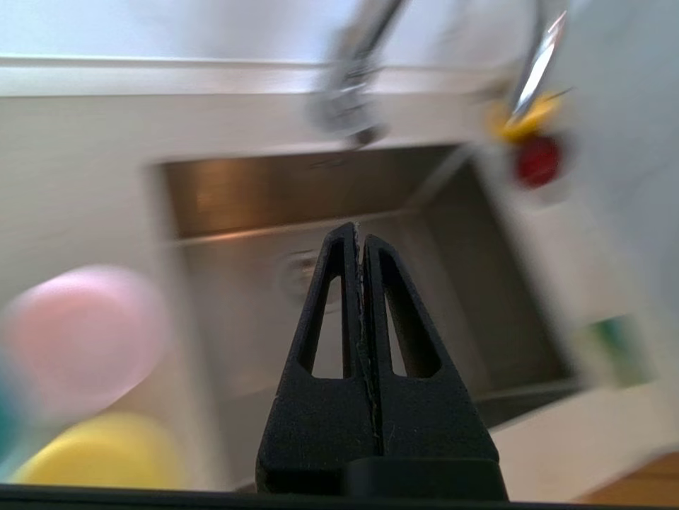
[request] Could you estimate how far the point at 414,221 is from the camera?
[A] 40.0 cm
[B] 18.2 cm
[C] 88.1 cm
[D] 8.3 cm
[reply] C
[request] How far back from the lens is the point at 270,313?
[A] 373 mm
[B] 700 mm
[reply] B
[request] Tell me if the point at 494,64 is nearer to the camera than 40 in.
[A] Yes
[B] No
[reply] A
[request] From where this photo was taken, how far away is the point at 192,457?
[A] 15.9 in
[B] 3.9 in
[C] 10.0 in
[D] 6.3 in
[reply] A
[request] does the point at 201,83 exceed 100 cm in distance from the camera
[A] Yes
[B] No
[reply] B
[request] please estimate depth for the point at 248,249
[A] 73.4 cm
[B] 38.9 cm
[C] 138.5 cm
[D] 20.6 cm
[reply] A
